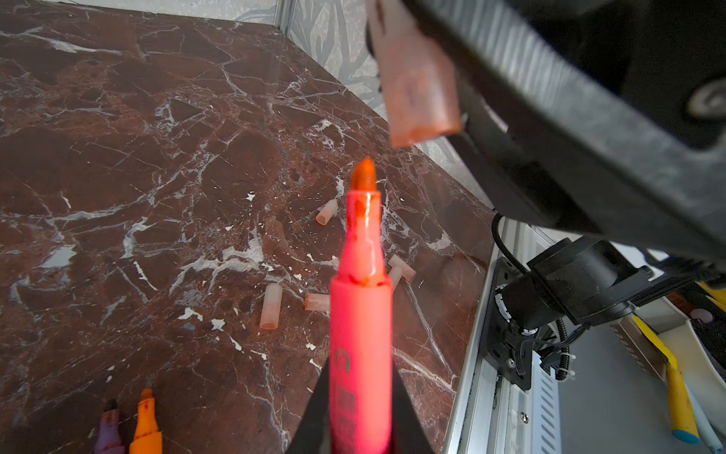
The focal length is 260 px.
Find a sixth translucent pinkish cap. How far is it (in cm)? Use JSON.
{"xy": [420, 90], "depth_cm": 5.0}
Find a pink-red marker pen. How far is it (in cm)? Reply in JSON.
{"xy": [360, 314], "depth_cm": 5.5}
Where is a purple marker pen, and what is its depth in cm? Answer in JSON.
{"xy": [108, 432], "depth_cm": 15.0}
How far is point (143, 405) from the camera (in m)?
0.162
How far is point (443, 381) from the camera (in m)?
0.273
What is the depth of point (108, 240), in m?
0.215
